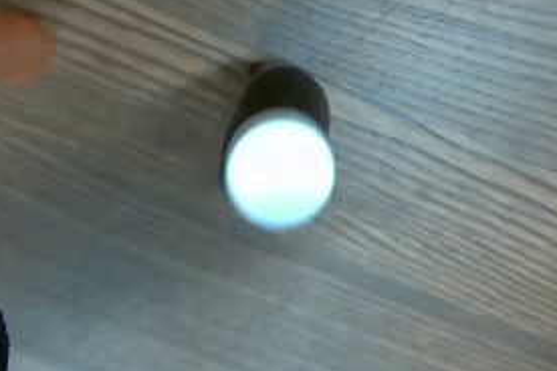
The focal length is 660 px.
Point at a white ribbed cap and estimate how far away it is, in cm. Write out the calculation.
Position in the image: (281, 166)
Endpoints: (279, 109), (279, 228)
Size in the image = 228 - 109 = 119 px
True size ~ 3.3 cm
Distance = focal length * true size / size in the image = 660 * 3.3 / 119 = 18.3 cm
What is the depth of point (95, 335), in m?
0.285
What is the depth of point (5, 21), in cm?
23.5
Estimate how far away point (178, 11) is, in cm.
27.4
